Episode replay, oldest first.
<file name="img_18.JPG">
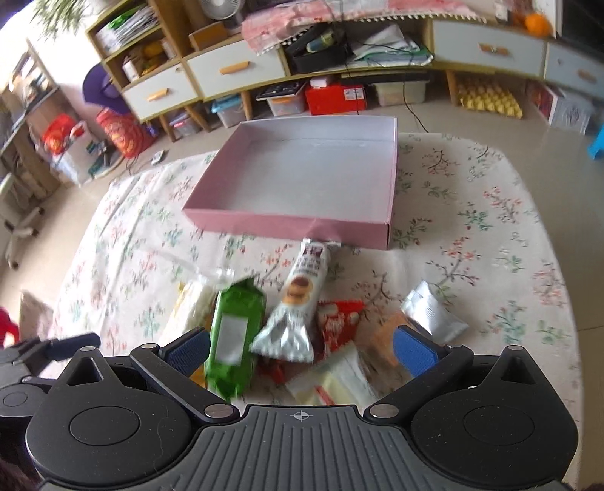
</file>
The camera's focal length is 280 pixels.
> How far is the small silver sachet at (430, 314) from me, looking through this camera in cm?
22.5 centimetres
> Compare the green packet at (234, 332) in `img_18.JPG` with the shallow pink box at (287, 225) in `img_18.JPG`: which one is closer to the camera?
The green packet
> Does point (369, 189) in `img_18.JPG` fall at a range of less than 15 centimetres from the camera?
No
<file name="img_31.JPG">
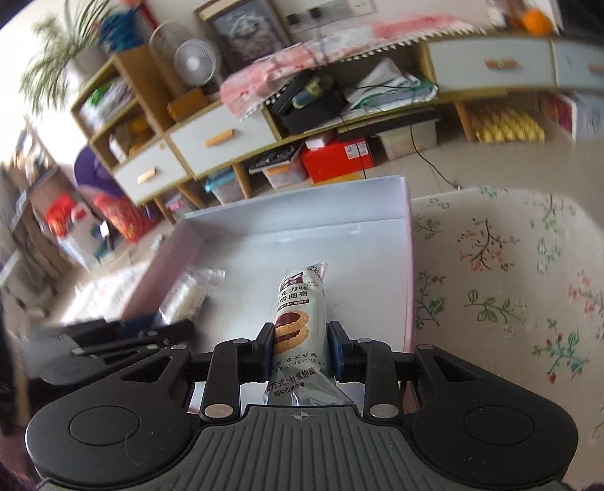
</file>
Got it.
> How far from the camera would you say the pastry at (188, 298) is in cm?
23.6 centimetres
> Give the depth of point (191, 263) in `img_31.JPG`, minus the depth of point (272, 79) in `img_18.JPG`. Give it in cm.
-59.5 centimetres
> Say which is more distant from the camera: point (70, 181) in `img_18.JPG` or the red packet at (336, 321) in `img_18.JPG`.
Point (70, 181) in `img_18.JPG`
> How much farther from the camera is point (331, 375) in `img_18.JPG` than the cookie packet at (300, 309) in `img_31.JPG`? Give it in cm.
8.2 centimetres
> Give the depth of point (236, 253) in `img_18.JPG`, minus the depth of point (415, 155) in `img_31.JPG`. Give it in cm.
-52.0 centimetres
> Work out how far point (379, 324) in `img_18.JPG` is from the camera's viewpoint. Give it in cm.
25.0 centimetres
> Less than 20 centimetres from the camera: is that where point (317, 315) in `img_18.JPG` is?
No
